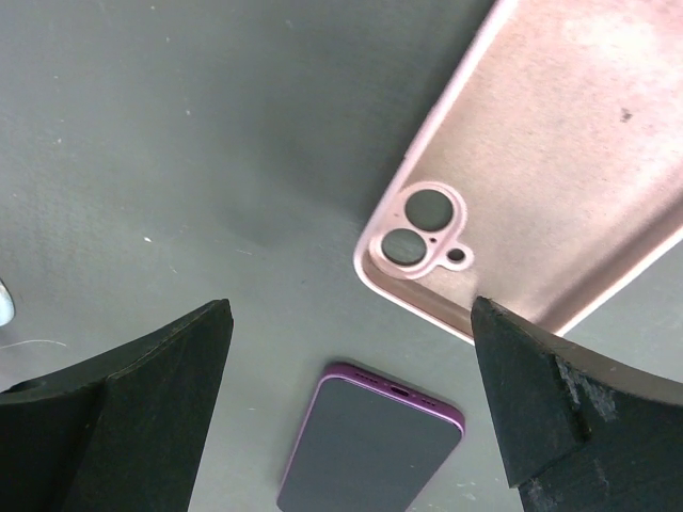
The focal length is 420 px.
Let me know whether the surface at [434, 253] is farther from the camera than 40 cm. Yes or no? no
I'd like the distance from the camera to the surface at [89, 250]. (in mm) 201 mm
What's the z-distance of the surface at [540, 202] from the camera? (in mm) 126 mm
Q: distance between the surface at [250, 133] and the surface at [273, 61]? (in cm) 3 cm
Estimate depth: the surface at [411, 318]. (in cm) 17 cm
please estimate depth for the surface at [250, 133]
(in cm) 14 cm
